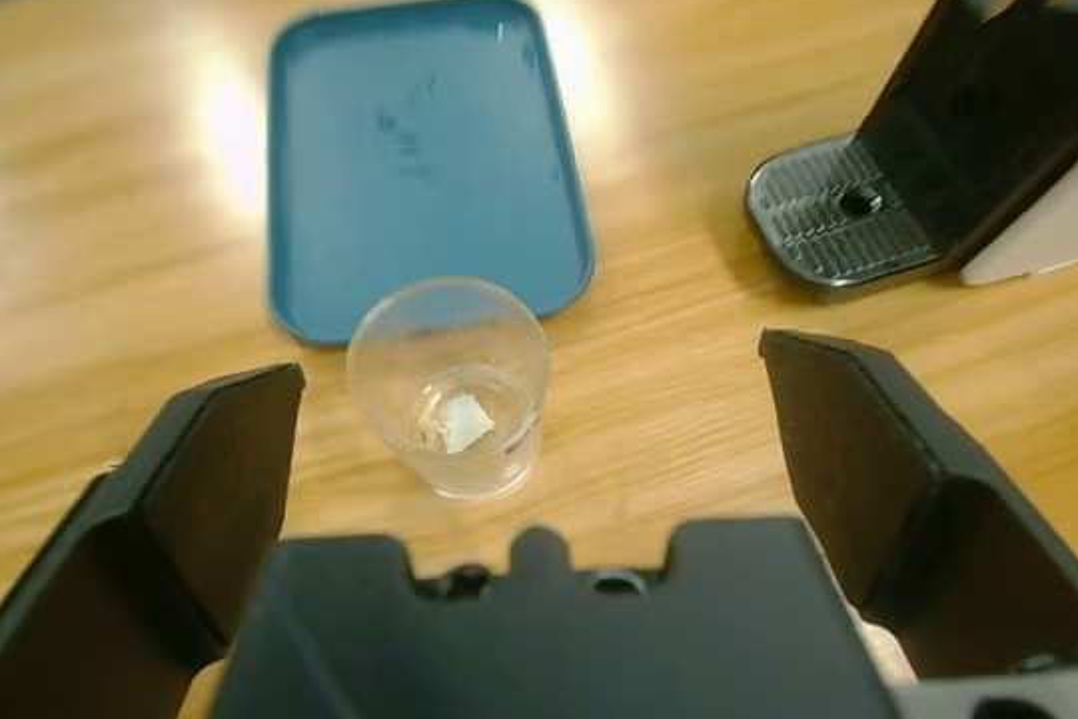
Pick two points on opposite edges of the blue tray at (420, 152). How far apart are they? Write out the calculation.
Actual size ≈ 17.2 cm
Edges: (270, 188), (569, 145)
Size in pixels = √((569 − 270)² + (188 − 145)²) = 302 px
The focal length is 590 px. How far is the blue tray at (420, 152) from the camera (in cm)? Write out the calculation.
Depth = focal length × actual size ÷ size in pixels = 590 × 17.2 ÷ 302 = 33.6 cm
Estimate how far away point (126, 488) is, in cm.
7.5
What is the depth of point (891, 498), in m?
0.08
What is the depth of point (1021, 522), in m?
0.07
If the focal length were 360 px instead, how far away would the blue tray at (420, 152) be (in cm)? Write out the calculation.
Depth = focal length × actual size ÷ size in pixels = 360 × 17.2 ÷ 302 = 20.5 cm
